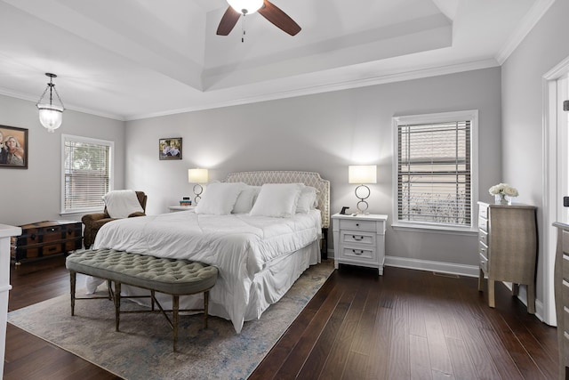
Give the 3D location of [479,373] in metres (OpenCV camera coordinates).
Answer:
(1.22, 1.14, 1.70)

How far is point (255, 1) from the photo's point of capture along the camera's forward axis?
6.64 feet

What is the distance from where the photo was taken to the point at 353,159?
13.4ft

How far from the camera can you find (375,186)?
397cm

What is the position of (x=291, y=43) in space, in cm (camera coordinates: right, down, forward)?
(9, -201, 373)

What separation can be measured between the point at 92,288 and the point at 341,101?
392 centimetres

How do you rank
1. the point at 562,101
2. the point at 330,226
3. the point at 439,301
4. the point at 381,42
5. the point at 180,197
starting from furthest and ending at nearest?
the point at 180,197 → the point at 330,226 → the point at 381,42 → the point at 439,301 → the point at 562,101

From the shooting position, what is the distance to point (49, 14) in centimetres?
253

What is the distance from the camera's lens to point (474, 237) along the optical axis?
344cm

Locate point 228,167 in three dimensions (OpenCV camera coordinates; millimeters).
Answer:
(-1039, -416, 5094)

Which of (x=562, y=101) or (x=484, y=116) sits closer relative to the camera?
(x=562, y=101)

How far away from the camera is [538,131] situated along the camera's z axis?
2473mm

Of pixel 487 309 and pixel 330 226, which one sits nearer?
pixel 487 309

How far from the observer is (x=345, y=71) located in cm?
369

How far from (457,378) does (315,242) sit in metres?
2.27

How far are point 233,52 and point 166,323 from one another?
3.62m

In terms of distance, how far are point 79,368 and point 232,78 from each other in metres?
3.86

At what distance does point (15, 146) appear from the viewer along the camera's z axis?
448cm

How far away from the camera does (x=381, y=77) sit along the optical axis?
3840 millimetres

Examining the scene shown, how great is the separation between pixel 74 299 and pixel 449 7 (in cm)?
456

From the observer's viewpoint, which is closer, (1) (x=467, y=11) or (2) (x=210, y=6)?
(1) (x=467, y=11)

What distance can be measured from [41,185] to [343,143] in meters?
5.30

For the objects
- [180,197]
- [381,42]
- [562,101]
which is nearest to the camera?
[562,101]
